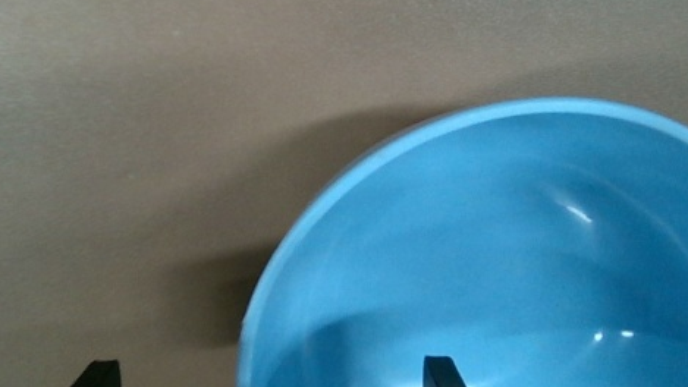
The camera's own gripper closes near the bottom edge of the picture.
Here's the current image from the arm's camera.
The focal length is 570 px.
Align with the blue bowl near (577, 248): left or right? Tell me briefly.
Right, as far as I can tell.
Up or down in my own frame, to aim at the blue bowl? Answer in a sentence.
It's up.
